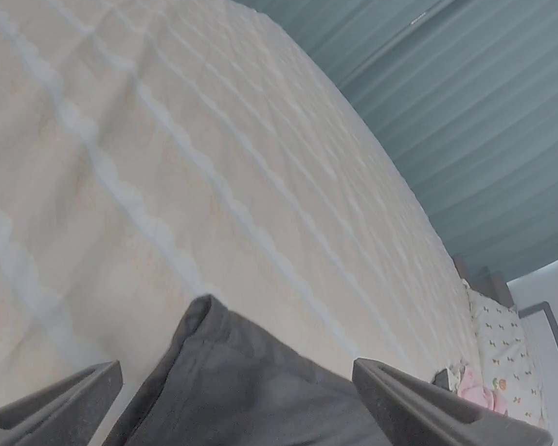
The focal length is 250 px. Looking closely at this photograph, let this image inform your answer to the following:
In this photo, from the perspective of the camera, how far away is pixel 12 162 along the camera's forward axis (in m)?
0.090

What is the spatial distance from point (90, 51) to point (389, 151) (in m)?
1.516

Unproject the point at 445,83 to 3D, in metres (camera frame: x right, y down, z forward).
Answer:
(0.886, -0.726, 1.135)

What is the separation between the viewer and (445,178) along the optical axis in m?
1.377

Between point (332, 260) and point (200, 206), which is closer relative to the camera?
point (200, 206)

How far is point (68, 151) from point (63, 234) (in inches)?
2.21

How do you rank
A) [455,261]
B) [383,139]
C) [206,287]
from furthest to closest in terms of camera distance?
[455,261] > [383,139] > [206,287]

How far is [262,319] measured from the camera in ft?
0.568

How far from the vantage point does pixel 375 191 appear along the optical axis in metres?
0.569

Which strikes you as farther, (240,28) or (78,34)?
(240,28)

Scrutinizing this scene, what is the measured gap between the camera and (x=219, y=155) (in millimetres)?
223

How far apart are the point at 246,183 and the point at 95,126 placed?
13.5 centimetres

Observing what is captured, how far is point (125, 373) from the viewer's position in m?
0.094

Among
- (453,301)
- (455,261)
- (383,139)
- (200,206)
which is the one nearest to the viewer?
(200,206)

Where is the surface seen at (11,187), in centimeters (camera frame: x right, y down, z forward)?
(-13.6, -2.2, 8.6)

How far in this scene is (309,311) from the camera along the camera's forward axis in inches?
8.45

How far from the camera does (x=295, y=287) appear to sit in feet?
0.708

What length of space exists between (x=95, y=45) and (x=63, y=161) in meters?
0.150

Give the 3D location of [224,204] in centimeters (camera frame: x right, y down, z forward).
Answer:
(-4.3, -1.5, 19.9)

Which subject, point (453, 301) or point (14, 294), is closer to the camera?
point (14, 294)

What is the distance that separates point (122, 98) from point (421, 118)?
4.920 feet

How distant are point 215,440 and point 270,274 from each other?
12.5 cm

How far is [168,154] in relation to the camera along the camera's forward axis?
17.9 cm
